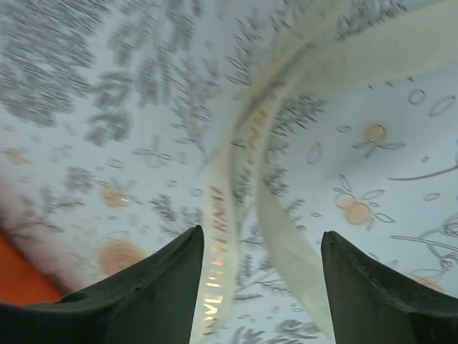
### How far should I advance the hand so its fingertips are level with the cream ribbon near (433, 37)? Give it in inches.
2.0 in more.

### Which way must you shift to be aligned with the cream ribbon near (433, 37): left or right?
Should be right.

